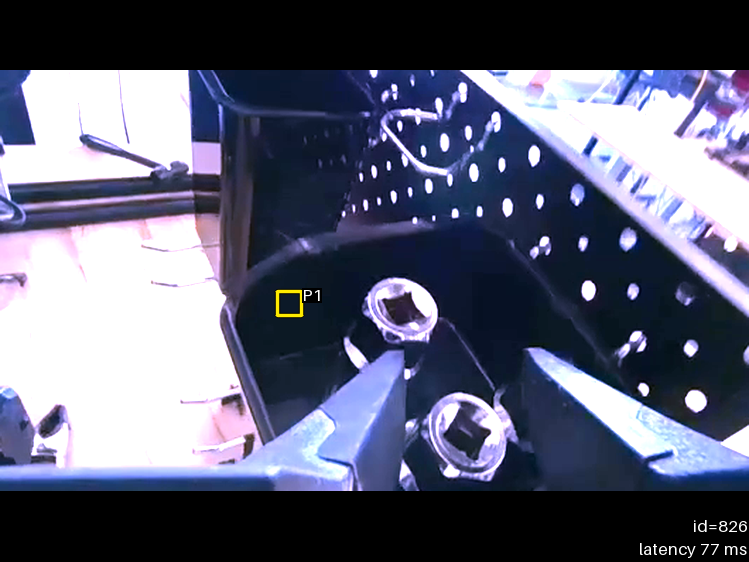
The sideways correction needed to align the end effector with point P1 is 56 mm left.
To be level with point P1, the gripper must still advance 47 mm.
